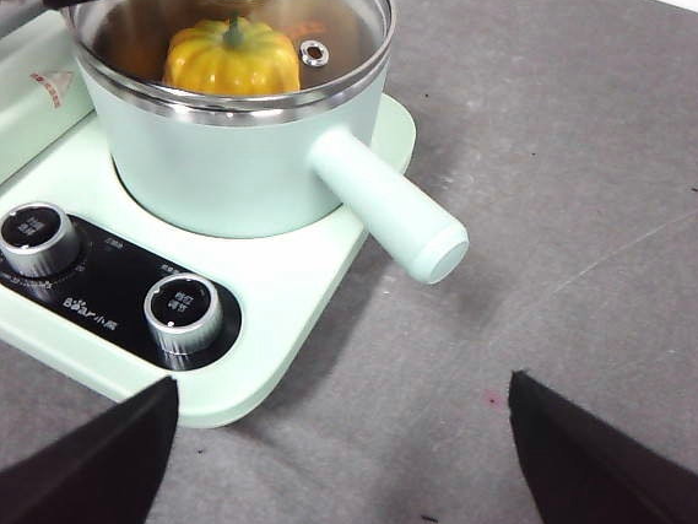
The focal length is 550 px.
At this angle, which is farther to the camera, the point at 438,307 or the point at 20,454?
the point at 438,307

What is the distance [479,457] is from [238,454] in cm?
12.8

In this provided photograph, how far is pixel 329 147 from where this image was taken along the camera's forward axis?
259 mm

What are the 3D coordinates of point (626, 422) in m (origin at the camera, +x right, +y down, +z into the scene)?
(0.158, 0.092, 0.320)

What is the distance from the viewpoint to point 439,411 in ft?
1.025

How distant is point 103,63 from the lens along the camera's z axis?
236 mm

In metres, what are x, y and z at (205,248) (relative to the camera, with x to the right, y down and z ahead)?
(-0.077, -0.007, 0.294)

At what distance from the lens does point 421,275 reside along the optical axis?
237 millimetres

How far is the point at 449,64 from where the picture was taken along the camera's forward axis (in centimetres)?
50.6

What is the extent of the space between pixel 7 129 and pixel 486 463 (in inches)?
12.23

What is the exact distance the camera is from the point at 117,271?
27.8cm

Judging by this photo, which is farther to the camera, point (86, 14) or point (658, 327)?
point (658, 327)

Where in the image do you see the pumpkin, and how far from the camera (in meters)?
[233,59], 0.308 meters

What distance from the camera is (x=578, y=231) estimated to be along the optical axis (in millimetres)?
402

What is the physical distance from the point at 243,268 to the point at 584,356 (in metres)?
0.214

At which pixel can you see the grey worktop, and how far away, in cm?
[577,212], 41.3 cm

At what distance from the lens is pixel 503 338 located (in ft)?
1.131

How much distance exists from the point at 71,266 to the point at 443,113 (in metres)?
0.316

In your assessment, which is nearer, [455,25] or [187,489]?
[187,489]
